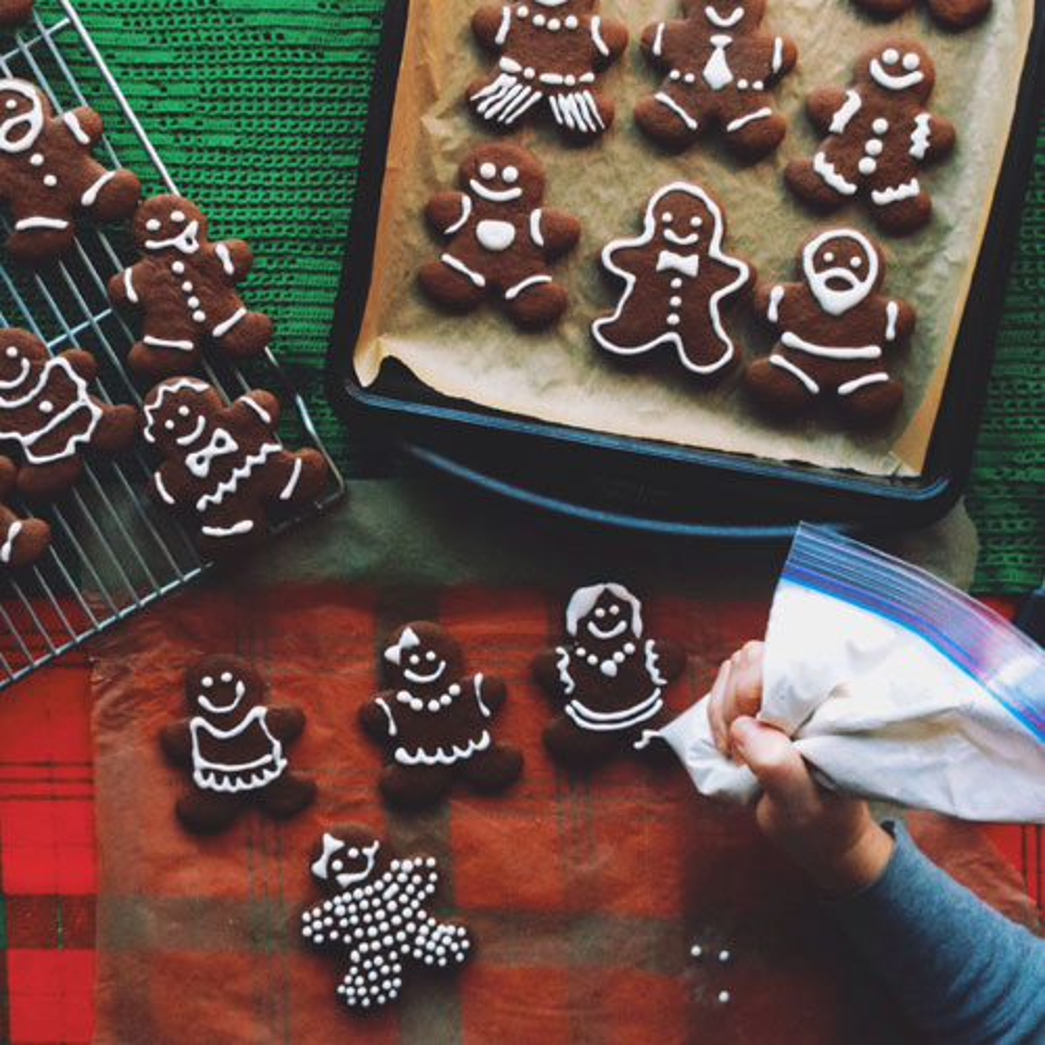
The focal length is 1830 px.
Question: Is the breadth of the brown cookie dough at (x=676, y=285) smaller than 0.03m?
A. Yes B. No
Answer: B

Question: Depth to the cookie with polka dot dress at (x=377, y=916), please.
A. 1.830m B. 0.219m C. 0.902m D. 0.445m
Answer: C

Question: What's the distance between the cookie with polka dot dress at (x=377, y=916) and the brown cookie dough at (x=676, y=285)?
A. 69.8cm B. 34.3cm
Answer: B

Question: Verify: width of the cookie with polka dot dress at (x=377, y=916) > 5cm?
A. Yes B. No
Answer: A

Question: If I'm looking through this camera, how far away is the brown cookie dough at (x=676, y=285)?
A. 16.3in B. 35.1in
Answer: B

